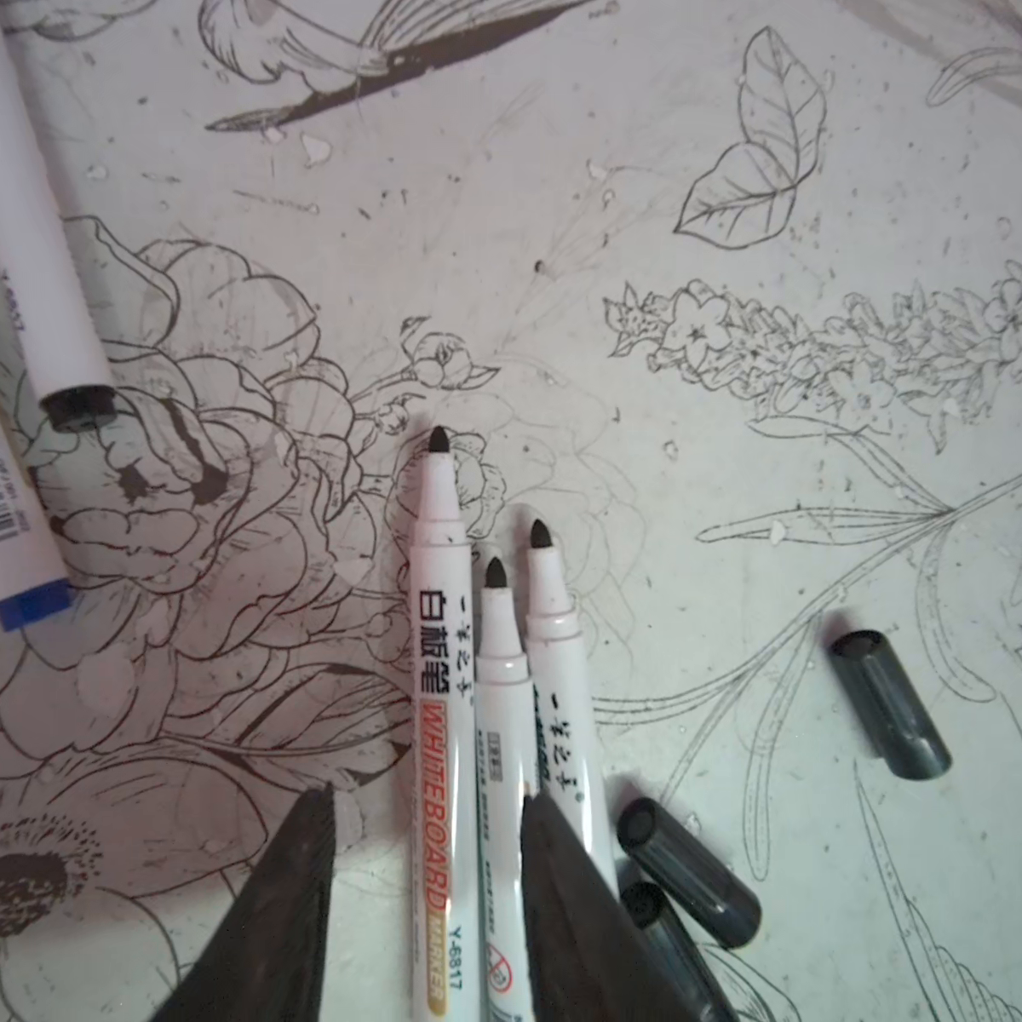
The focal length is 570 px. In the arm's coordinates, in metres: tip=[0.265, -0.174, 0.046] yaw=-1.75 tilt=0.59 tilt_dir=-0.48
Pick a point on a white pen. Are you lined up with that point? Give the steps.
White pen: at (574, 782)
Spot straight below the gripper: (388, 755)
Gap right in the image ≈ 0.040 m
Gap up in the image ≈ -0.005 m
Image right, in the arm's axes = (cos(yaw), sin(yaw)) = (cos(-1.75), sin(-1.75)) = (-0.178, -0.984)
Image up, in the arm's axes = (-sin(yaw), cos(yaw)) = (0.984, -0.178)
Move = gap right * image right + gap up * image up = 0.040 * (-0.178, -0.984) + (-0.005) * (0.984, -0.178) = (-0.012, -0.038) m
Target = tip + move = (0.265, -0.174) + (-0.012, -0.038) = (0.253, -0.212) m
Length of the move = sqrt((-0.012)^2 + (-0.038)^2) = 0.040 m
Lined up (within 0.02 m)? 0.040 >= 0.02, so no
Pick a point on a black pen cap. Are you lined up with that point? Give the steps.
Black pen cap: at (654, 835)
Spot straight below the gripper: (388, 755)
Gap right in the image ≈ 0.060 m
Gap up in the image ≈ -0.019 m
Image right, in the arm's axes = (cos(yaw), sin(yaw)) = (cos(-1.75), sin(-1.75)) = (-0.178, -0.984)
Image up, in the arm's axes = (-sin(yaw), cos(yaw)) = (0.984, -0.178)
Move = gap right * image right + gap up * image up = 0.060 * (-0.178, -0.984) + (-0.019) * (0.984, -0.178) = (-0.029, -0.056) m
Target = tip + move = (0.265, -0.174) + (-0.029, -0.056) = (0.236, -0.230) m
Length of the move = sqrt((-0.029)^2 + (-0.056)^2) = 0.063 m
Lined up (within 0.02 m)? 0.063 >= 0.02, so no
